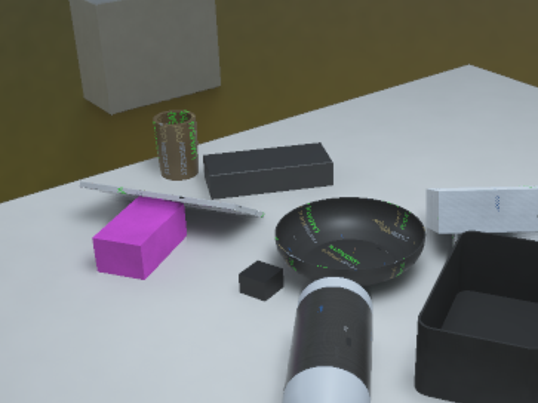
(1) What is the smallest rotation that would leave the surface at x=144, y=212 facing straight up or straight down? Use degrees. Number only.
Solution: 0
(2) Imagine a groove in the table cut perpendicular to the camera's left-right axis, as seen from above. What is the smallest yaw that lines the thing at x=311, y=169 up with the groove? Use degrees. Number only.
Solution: 80
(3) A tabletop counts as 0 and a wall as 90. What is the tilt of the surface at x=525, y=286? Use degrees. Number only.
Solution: 90
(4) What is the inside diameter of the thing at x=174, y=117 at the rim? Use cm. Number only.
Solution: 4.1
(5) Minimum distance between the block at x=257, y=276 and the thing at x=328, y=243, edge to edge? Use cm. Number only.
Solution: 0.6
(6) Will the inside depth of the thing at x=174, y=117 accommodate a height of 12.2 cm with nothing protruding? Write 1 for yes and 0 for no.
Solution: 0
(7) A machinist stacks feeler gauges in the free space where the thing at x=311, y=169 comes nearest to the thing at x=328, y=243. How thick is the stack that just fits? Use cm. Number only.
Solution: 10.9
